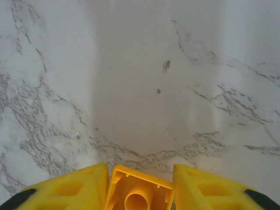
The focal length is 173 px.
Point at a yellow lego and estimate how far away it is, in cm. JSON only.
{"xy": [131, 186], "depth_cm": 9.4}
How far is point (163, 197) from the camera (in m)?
0.087
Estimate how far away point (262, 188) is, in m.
0.091
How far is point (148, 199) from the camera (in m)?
0.084
